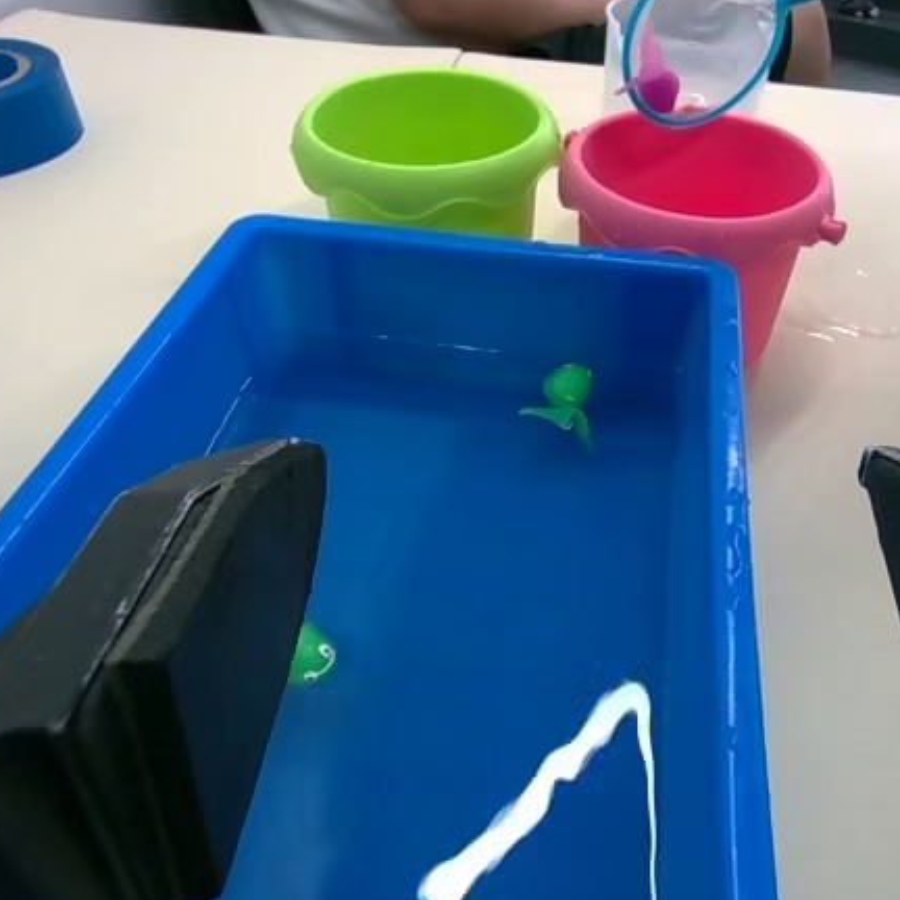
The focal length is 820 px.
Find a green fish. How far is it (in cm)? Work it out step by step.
Position in the image: (567, 384)
Edge pixels: (557, 426), (587, 368)
Span in the image = sqrt((587 - 557)**2 + (426 - 368)**2) = 65 px
True span ~ 2.6 cm
Distance = focal length * true span / span in the image = 820 * 2.6 / 65 = 32.8 cm
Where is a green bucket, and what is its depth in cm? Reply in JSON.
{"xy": [392, 134], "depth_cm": 40.7}
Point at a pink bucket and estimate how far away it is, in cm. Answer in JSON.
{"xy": [730, 188], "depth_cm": 38.9}
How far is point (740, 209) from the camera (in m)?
0.39
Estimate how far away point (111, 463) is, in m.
0.24
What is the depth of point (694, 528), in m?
0.24
